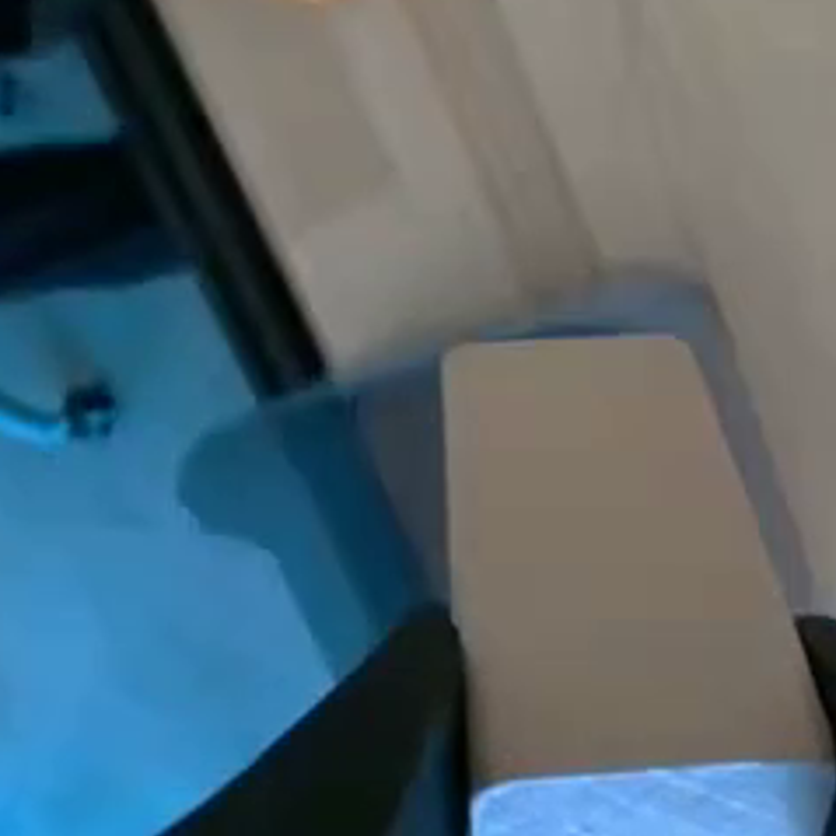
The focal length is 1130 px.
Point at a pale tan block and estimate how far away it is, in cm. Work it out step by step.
Pixel: (613, 585)
Opposite edges: (468, 661), (800, 639)
Size in pixels = sqrt((800 - 468)^2 + (661 - 639)^2) = 333 px
True size: about 2.8 cm
Depth = focal length * true size / size in pixels = 1130 * 2.8 / 333 = 9.5 cm
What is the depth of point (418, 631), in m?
0.094
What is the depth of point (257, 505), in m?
0.301
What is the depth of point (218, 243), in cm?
35.0
